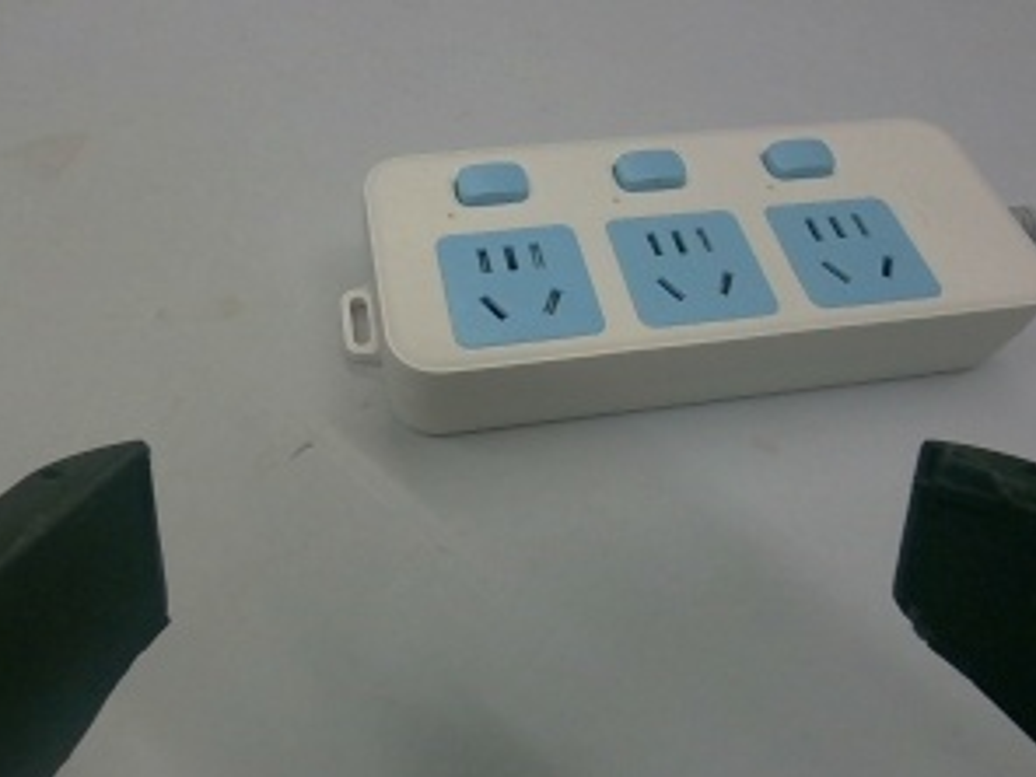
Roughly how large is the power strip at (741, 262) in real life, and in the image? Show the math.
Actual span ≈ 17.4 cm
Endpoints: (344, 304), (1019, 233)
Span in the image = sqrt((1019 - 344)^2 + (304 - 233)^2) = 679 px
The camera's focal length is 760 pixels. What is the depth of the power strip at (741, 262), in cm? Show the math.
Depth = focal length * actual span / span in the image = 760 * 17.4 / 679 = 19.5 cm
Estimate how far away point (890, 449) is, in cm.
19.0
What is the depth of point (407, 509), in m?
0.177
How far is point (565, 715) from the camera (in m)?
0.154
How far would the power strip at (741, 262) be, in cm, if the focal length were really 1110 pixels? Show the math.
Depth = focal length * actual span / span in the image = 1110 * 17.4 / 679 = 28.4 cm
